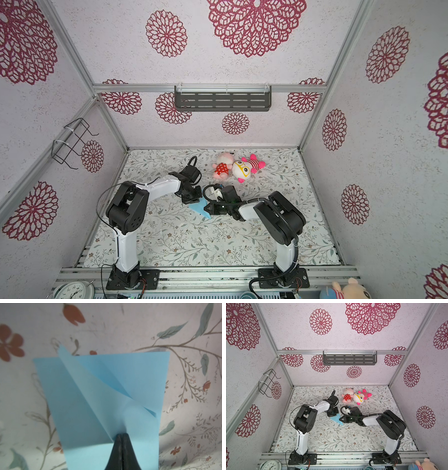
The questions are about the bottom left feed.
**Estimate how far from the lens the paper at pixel 127,375 is. Use cm. Just the number.**
7.7

**I'm trying to aim at the paper at pixel 127,375 — tell me the sideways and up/down shift. Use cm. Just the number. Positive means right and up.**
[0.5, 6.0]

